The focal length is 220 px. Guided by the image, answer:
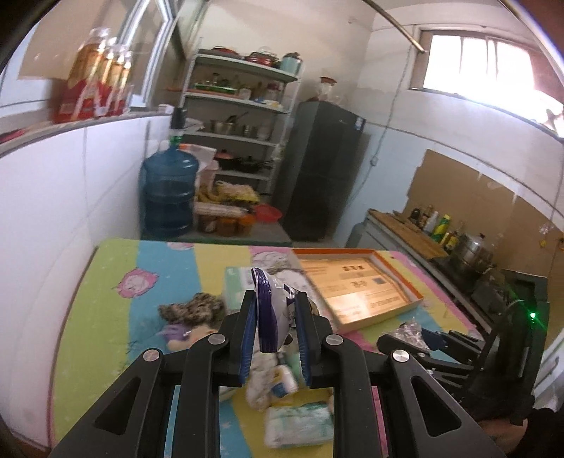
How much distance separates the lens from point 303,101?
2.09 metres

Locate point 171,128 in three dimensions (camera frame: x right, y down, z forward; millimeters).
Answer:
(-465, -492, 776)

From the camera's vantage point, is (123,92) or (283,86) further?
(283,86)

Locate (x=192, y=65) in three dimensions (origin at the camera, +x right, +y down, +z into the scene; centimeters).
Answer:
(-71.0, -145.8, 125.7)

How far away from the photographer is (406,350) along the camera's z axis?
149mm

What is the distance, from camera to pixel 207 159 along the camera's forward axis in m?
1.26

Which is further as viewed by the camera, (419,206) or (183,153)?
(419,206)

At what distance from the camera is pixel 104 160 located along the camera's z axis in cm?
37.5

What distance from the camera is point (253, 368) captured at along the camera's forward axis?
0.21 m

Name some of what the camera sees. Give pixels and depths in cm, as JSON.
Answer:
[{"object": "brown furry toy", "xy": [196, 310], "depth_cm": 26.9}, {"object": "striped tablecloth", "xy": [106, 282], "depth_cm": 30.0}]

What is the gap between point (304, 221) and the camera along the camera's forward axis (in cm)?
232.4

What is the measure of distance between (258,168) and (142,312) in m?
2.01

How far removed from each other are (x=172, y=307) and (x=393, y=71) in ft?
8.99

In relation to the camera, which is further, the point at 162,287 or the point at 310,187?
the point at 310,187

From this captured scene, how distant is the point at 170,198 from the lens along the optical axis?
90.2cm

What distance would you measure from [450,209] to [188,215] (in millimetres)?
1780

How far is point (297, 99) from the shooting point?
2.06m

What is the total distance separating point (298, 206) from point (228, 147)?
37.71 inches
